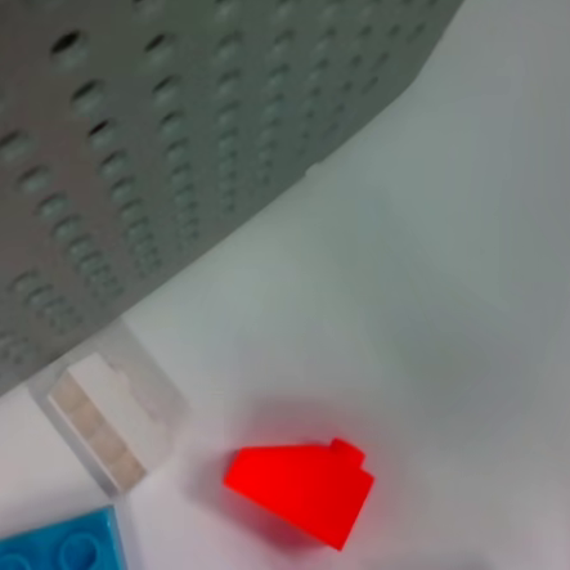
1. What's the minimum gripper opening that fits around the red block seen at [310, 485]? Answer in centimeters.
1.8 cm
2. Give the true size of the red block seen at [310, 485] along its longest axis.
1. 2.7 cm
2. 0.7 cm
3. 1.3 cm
1.
